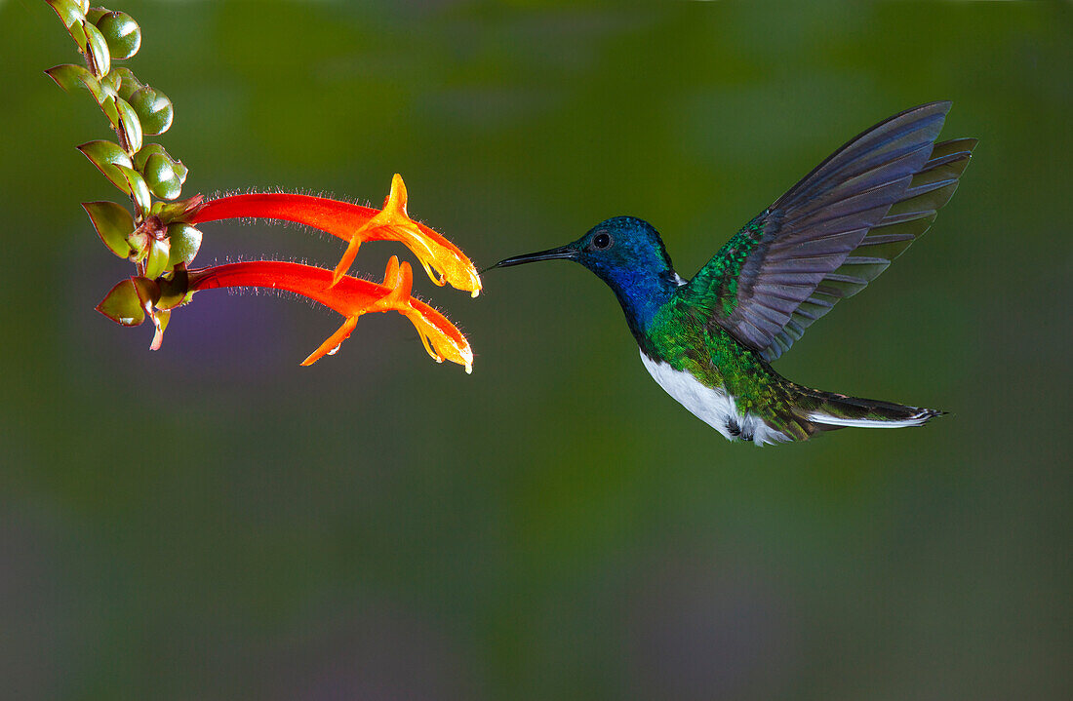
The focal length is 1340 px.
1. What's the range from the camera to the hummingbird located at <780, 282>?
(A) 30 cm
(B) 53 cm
(A)
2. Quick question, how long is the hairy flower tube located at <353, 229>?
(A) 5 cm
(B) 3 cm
(A)
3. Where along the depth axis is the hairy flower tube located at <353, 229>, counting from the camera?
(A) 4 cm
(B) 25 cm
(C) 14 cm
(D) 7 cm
(B)
